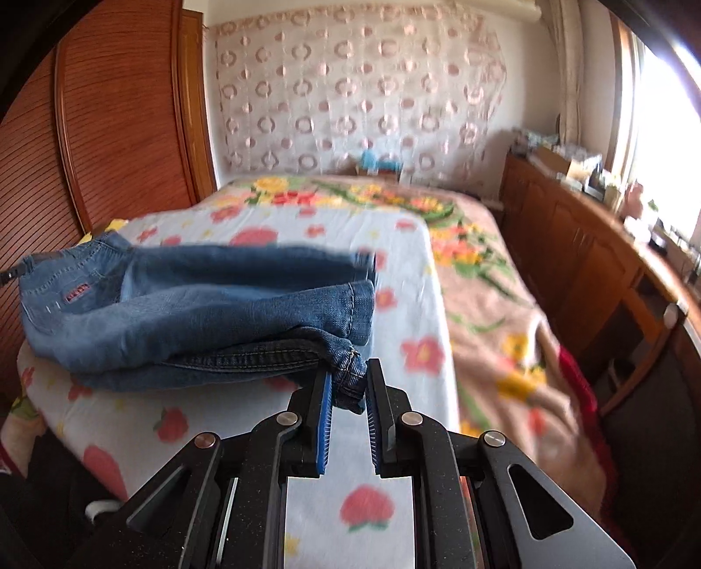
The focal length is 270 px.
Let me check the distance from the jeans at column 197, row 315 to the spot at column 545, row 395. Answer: Approximately 60.0 centimetres.
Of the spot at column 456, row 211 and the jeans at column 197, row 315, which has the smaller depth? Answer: The jeans at column 197, row 315.
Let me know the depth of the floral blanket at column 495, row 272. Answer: Approximately 76.8 centimetres.
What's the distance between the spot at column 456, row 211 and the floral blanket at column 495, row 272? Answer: Approximately 48.0 centimetres.
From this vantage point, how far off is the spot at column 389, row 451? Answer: Approximately 6.7 centimetres.
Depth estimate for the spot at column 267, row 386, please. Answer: Approximately 21.6 centimetres.
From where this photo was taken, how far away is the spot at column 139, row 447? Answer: Approximately 16.1 centimetres.
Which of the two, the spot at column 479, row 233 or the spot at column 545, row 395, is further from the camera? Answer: The spot at column 479, row 233.
